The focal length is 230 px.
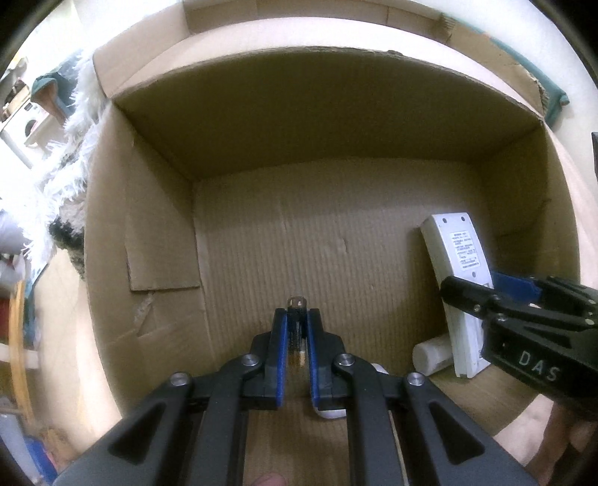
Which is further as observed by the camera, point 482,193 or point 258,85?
point 482,193

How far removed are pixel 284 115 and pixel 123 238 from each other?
96 millimetres

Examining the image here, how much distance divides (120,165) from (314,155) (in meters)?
0.125

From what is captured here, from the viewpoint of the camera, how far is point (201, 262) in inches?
6.18

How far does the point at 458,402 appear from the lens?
95 mm

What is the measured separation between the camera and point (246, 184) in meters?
0.162

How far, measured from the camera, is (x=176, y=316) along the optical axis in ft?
0.370

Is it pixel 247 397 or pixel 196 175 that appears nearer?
pixel 247 397

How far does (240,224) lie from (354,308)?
101mm

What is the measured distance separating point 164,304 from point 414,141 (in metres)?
0.193

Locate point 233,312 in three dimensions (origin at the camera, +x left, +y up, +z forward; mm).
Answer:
(44, -41, 154)

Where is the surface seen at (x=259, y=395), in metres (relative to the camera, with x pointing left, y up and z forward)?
(0.012, -0.046, 0.064)

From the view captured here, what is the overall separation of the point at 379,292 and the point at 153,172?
0.542 feet

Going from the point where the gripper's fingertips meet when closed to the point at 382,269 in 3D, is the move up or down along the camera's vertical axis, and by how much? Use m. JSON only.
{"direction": "up", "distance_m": 0.023}

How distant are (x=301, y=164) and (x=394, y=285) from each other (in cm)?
11.4

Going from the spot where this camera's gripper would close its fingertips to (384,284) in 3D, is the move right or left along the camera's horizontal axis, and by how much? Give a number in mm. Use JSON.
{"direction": "right", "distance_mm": 65}

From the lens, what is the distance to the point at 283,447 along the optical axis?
0.418 ft

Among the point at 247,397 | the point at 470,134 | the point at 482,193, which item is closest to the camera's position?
the point at 247,397

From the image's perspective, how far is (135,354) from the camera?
6.9 cm

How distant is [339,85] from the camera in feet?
0.276

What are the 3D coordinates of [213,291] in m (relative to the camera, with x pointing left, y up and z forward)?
(0.059, -0.026, 0.155)

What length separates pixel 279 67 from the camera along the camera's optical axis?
70mm

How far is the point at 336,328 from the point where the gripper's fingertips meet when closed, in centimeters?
4.1

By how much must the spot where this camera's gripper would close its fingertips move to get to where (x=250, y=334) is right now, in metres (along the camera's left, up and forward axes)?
(0.032, -0.021, 0.023)

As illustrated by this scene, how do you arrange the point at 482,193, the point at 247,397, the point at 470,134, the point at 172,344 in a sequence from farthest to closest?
the point at 482,193, the point at 470,134, the point at 172,344, the point at 247,397

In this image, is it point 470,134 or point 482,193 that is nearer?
point 470,134

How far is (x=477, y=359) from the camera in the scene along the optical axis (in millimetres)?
111
